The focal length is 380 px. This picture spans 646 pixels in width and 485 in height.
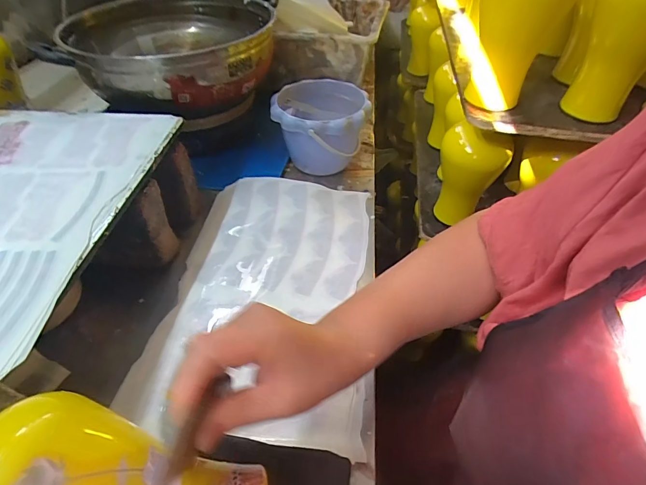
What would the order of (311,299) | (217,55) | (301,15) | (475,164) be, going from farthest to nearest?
1. (301,15)
2. (475,164)
3. (217,55)
4. (311,299)

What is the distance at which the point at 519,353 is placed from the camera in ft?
0.810

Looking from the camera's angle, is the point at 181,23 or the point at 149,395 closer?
the point at 149,395

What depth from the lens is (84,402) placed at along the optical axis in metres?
0.248

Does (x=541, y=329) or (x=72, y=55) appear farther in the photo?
(x=72, y=55)

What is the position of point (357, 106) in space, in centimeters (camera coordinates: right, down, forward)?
(6.3, -25.2, 70.3)

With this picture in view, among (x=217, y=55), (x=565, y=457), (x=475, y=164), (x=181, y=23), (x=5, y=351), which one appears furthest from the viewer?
(x=181, y=23)

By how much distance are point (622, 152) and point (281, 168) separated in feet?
1.787

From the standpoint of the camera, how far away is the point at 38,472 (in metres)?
0.191

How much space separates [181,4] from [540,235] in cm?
78.9

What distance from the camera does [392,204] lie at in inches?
49.29

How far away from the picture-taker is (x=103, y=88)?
55.0 cm

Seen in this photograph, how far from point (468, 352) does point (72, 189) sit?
0.464 meters

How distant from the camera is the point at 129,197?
1.340 feet

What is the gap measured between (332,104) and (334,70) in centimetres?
21.0

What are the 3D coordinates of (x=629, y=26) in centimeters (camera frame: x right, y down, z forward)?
(34.8, -24.5, 43.1)

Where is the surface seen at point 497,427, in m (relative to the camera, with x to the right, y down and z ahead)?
(0.111, 0.118, 0.242)

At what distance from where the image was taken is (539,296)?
0.297 m

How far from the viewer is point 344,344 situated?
27.3cm

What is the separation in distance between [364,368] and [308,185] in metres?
0.404

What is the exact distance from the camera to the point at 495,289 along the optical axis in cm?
36.1

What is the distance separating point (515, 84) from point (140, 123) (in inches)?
19.66

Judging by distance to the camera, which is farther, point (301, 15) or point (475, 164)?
point (301, 15)
